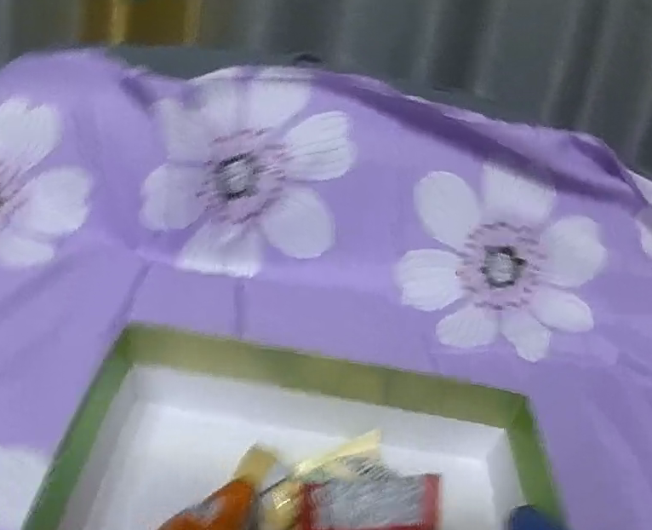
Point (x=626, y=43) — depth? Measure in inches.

Roughly 35.8in from the viewpoint.

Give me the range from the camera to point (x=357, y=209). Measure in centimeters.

55.1cm from the camera.

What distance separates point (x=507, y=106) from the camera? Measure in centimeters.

I'd estimate 98.3cm.

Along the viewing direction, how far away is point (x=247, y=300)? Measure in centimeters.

Close to 47.9cm.

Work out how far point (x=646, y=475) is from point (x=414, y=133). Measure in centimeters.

Best guess: 40.1cm.

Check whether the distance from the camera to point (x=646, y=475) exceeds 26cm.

yes

